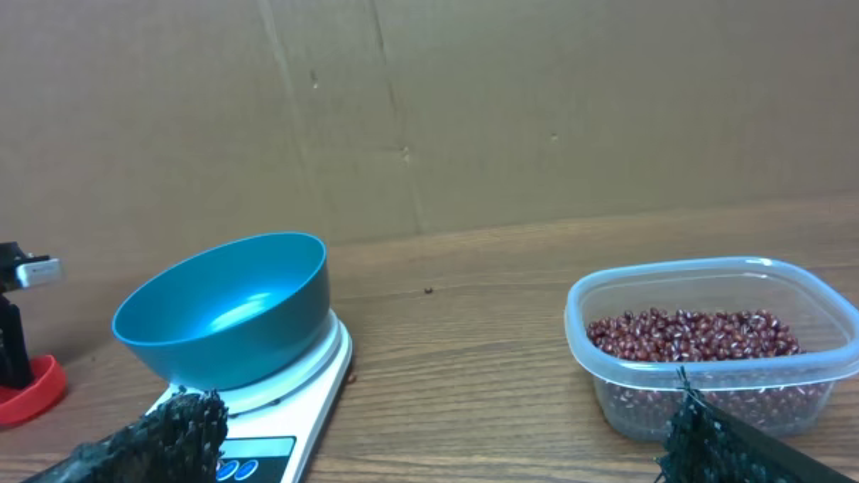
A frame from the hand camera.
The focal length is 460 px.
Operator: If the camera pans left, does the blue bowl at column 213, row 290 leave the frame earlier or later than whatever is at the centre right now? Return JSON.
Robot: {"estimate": "later"}
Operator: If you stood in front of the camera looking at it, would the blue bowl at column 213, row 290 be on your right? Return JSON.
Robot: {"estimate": "yes"}
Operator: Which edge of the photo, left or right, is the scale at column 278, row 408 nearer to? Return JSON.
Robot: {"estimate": "left"}
